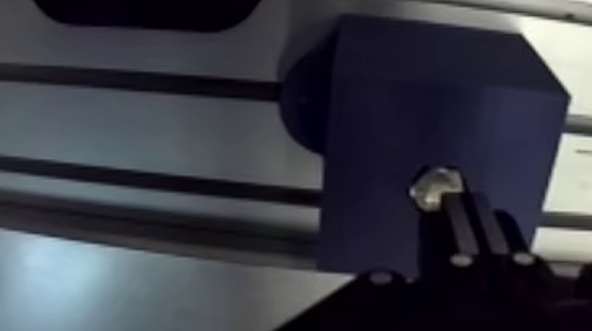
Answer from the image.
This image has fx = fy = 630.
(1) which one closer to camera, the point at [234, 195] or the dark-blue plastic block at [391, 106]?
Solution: The nearer one is the dark-blue plastic block at [391, 106].
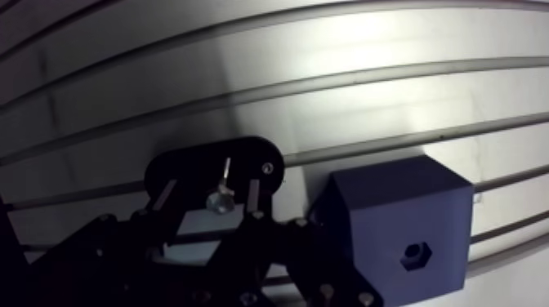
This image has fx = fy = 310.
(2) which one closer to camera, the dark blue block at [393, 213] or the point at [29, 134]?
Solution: The nearer one is the dark blue block at [393, 213].
